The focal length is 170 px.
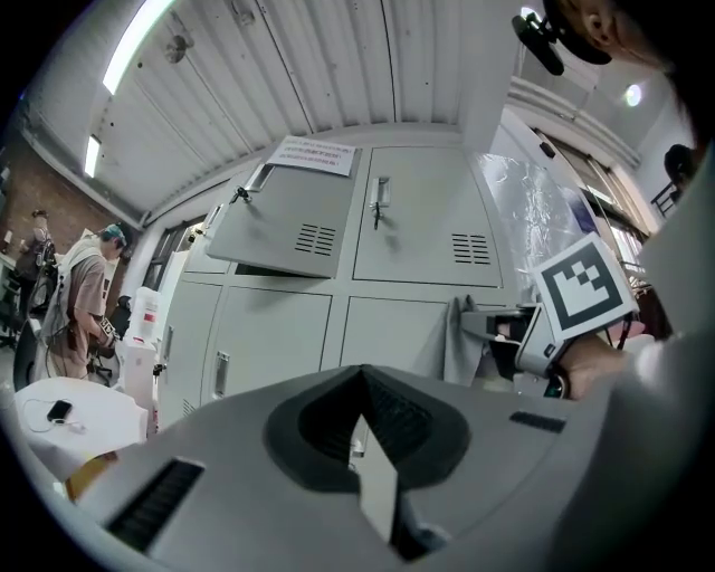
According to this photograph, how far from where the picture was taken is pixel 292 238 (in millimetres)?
303

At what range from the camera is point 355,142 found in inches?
45.13

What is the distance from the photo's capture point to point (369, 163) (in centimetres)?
39.8

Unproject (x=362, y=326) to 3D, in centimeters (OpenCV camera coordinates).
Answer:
(0.4, 6.6, 26.0)

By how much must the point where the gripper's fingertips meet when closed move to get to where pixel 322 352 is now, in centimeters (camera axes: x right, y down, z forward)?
(-6.8, 5.5, 14.5)

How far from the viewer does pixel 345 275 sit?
295 millimetres

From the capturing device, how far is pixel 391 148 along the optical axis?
0.413 metres

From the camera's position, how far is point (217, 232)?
0.269 metres

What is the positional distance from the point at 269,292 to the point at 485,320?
356 mm

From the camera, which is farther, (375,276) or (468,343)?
(375,276)

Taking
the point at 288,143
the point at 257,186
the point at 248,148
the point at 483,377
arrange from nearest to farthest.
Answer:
the point at 483,377 < the point at 257,186 < the point at 288,143 < the point at 248,148

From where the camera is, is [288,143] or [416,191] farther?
[288,143]

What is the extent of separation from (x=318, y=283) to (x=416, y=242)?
0.192 m

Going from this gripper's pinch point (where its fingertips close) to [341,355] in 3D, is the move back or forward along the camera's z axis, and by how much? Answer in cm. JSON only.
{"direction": "forward", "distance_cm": 13.9}

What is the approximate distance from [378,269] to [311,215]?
181mm

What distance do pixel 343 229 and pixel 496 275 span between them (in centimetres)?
30.0

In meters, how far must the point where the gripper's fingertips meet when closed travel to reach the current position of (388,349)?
0.142

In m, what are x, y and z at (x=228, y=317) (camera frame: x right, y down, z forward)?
(-0.287, 0.072, 0.311)

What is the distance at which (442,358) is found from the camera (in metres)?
0.222

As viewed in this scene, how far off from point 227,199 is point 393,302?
2.259 feet

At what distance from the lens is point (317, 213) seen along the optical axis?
0.329 m

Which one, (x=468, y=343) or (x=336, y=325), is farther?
(x=336, y=325)

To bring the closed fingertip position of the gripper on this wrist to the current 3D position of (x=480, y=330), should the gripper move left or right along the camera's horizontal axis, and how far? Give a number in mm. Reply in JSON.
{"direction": "right", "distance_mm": 134}

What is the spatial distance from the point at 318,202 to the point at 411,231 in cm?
20.5

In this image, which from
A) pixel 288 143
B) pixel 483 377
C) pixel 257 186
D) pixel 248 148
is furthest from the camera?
pixel 248 148

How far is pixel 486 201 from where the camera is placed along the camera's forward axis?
300 mm

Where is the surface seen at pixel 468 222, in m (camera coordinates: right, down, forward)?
(0.216, -0.124, 0.290)
